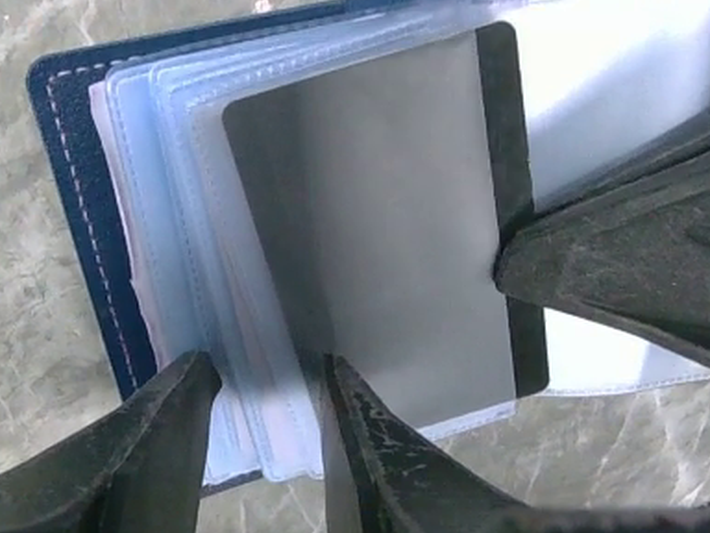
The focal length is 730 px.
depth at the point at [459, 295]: 15.7 centimeters
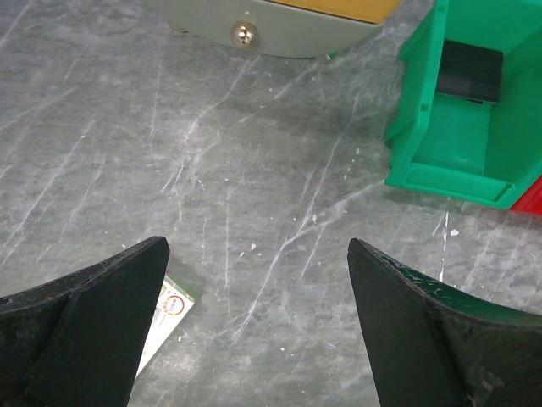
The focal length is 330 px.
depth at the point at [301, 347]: 31.9 centimeters
